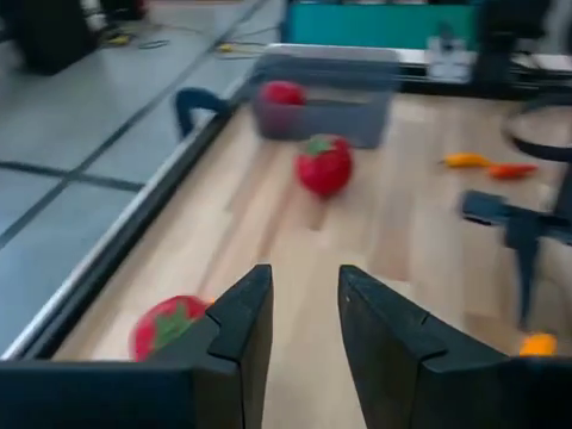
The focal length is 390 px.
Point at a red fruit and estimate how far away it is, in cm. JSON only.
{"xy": [323, 161], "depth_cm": 40.7}
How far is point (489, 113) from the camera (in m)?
0.55
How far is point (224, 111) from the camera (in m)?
0.57
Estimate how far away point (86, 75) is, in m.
3.13
